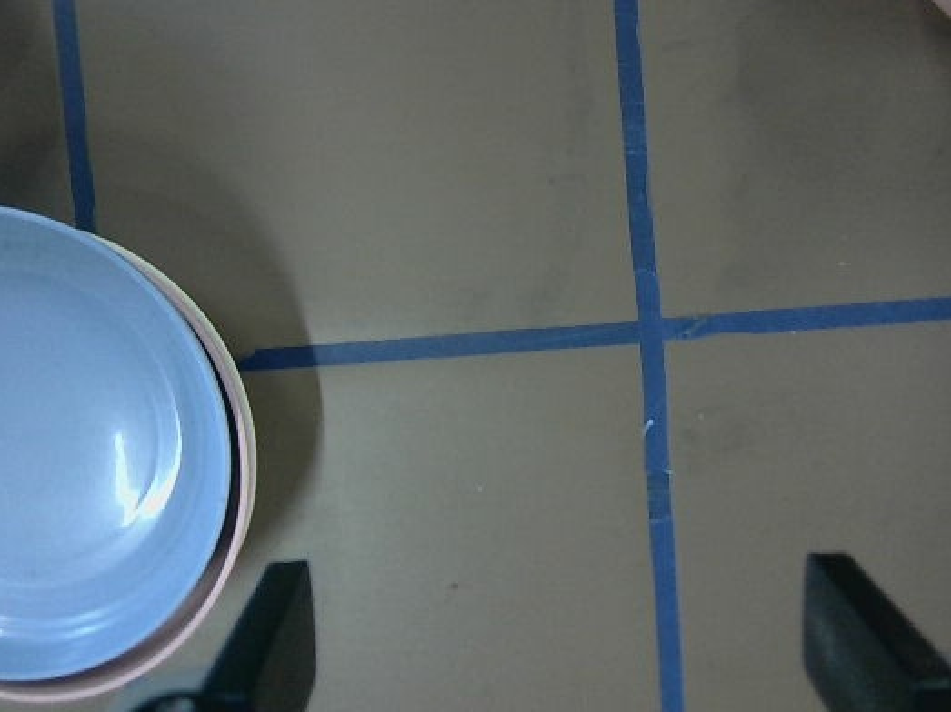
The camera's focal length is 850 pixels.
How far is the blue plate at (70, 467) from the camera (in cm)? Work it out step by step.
Physical size ≈ 18.8 cm
Opposite edges: (68, 227), (68, 672)
Size in pixels = 672 - 227 = 445 px
Depth = focal length × physical size / size in pixels = 850 × 18.8 / 445 = 35.9 cm
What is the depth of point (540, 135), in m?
0.359
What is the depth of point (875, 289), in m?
0.355
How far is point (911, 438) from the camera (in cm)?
35.8
